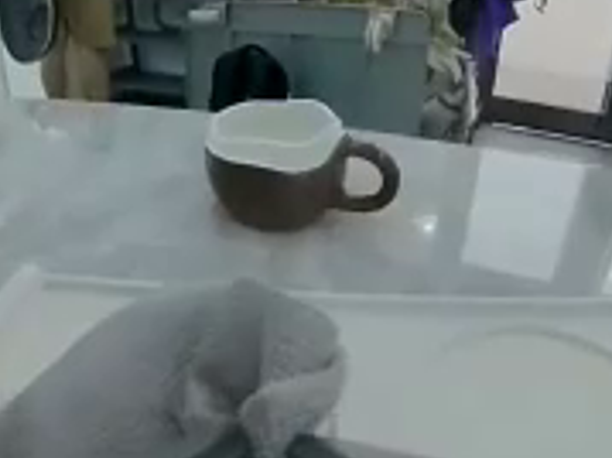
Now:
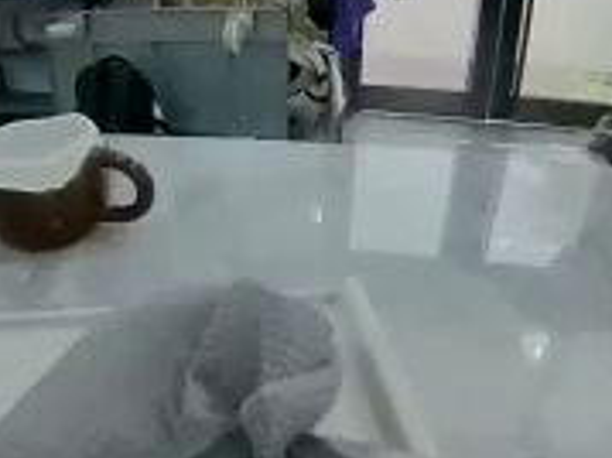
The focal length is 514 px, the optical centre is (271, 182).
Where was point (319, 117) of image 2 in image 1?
[450, 126]
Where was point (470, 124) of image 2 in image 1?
[601, 148]
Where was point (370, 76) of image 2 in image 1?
[504, 89]
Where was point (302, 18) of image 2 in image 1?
[443, 24]
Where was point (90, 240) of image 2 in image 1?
[323, 225]
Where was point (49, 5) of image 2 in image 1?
out of view
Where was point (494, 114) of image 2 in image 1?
out of view
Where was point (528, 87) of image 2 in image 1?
out of view
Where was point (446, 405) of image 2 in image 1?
out of view
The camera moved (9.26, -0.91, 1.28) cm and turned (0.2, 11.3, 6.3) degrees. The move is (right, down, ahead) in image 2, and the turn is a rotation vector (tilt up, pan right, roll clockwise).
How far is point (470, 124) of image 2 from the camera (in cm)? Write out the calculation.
In image 1: (601, 148)
Lens distortion: too large to triangulate
Depth by eye: about 255.8 cm
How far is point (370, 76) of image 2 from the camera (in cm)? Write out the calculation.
In image 1: (504, 89)
Lens distortion: too large to triangulate
Depth by eye: about 264.2 cm
